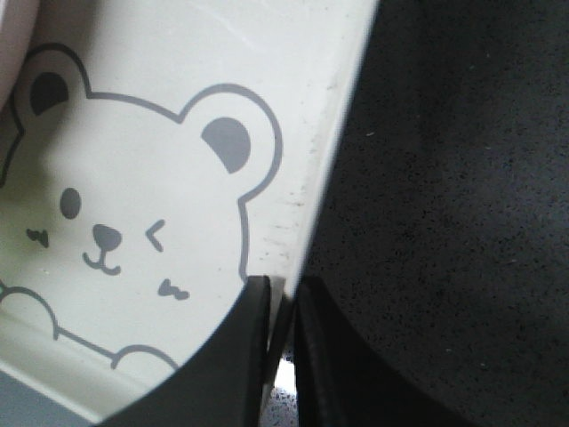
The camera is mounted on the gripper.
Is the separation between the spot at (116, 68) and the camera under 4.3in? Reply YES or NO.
NO
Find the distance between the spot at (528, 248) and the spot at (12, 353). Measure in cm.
roughly 24.5cm
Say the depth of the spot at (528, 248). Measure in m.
roughly 0.237m
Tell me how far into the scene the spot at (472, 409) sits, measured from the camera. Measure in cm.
roughly 21.8cm
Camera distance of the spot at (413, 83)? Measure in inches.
roughly 10.9in
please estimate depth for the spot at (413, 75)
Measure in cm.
roughly 27.8cm
